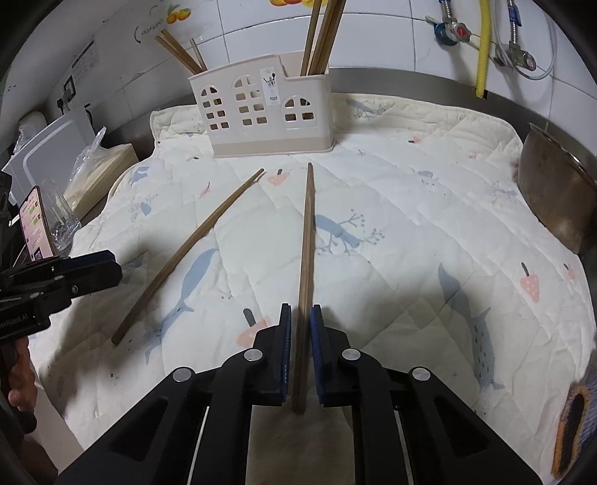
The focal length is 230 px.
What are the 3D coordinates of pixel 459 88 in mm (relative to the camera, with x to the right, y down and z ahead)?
(268, -273, 230)

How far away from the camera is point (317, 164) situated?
26.0 cm

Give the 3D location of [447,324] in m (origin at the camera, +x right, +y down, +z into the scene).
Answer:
(0.090, 0.042, 0.112)

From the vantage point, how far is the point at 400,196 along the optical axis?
0.201m

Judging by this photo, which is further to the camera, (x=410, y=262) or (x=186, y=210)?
(x=186, y=210)

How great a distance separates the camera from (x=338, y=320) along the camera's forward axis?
0.420ft

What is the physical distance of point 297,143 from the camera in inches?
11.06

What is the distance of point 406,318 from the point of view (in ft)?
0.397

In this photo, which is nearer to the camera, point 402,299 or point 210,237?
point 402,299

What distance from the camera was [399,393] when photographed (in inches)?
2.48

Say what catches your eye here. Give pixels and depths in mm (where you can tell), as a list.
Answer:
- steel bowl (552, 194)
- cream house-shaped utensil holder (261, 116): 259 mm
- yellow hose (483, 45)
- phone (36, 228)

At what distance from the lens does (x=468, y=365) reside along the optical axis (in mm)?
92

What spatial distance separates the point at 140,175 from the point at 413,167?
449 mm

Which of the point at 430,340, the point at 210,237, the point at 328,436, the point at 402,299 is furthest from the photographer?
the point at 210,237

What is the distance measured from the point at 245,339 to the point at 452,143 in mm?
388

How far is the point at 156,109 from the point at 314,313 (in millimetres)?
548

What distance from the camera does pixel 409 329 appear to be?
116 millimetres

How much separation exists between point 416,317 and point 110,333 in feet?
0.751
